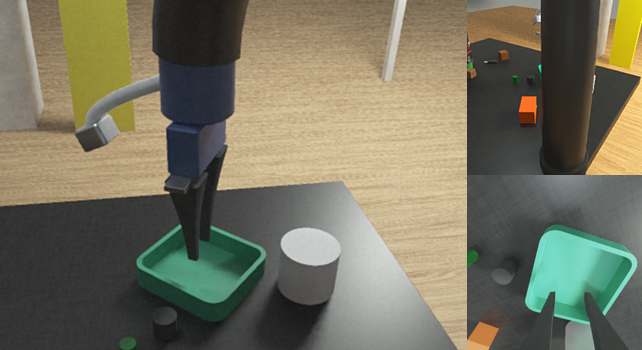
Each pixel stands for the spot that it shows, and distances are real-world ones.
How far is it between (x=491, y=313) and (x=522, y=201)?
188 mm

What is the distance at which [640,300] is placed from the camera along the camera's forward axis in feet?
0.634

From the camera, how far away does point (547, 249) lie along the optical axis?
0.165 metres

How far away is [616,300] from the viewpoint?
19.7cm

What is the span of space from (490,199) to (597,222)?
0.391ft

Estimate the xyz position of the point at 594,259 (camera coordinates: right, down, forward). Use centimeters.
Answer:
(5.1, -0.4, 16.5)

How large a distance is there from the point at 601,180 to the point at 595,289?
133 millimetres

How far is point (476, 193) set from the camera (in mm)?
145

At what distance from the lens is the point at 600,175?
0.417ft

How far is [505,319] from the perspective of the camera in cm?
23.6

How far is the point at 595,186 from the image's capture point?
13.1 cm

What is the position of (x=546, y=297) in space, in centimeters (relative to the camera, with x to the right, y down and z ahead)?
(-1.2, 5.2, 20.1)

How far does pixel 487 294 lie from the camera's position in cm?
21.2

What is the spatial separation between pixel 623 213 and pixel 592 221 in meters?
0.033

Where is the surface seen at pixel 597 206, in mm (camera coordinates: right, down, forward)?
(46, -59, 140)

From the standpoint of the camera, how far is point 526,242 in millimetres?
166

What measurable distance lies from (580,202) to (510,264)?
112mm
